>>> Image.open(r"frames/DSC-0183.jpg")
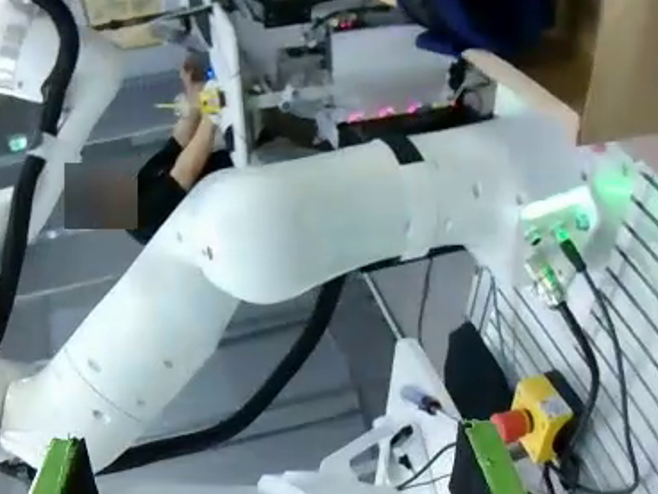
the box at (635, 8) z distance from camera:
253 mm
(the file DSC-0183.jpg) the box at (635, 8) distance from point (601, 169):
356 mm
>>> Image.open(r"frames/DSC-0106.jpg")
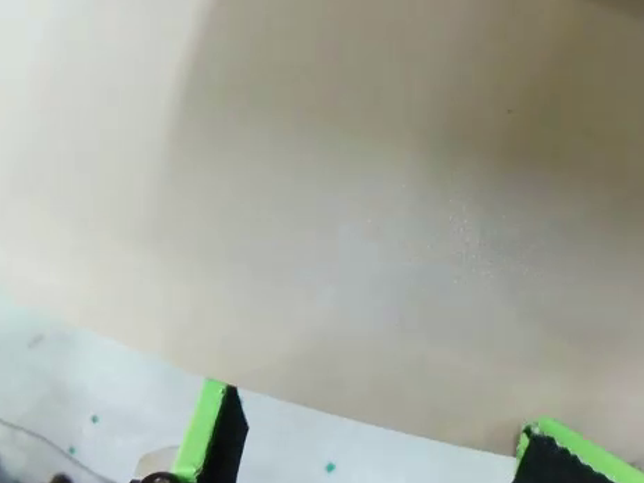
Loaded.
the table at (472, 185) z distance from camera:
126 mm
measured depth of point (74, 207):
152 mm
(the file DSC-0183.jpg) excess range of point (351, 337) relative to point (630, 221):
3034 mm
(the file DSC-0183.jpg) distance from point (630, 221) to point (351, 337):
3083 mm
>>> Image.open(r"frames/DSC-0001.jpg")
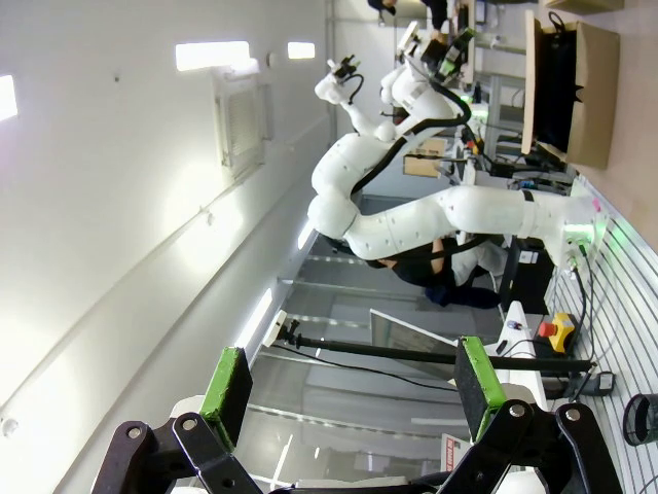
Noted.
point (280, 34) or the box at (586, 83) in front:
the box at (586, 83)
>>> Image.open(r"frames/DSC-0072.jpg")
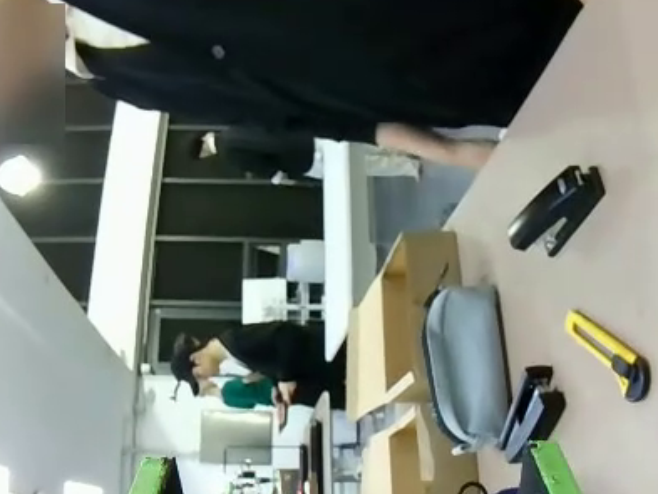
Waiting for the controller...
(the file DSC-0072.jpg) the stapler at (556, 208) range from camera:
551 mm
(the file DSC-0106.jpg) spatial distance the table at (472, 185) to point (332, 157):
38 mm
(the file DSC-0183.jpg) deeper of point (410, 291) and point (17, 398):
point (410, 291)
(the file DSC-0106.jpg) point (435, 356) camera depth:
127 mm
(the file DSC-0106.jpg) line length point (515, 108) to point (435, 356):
69 mm
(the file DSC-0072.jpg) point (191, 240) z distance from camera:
6414 mm
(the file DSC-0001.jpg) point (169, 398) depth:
2265 mm
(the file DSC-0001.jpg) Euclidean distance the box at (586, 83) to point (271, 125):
3494 mm
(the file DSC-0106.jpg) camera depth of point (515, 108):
124 mm
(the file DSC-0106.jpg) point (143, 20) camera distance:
150 mm
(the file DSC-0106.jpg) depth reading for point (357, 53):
134 mm
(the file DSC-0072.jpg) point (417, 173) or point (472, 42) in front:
point (472, 42)
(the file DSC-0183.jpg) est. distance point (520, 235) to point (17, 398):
502 mm
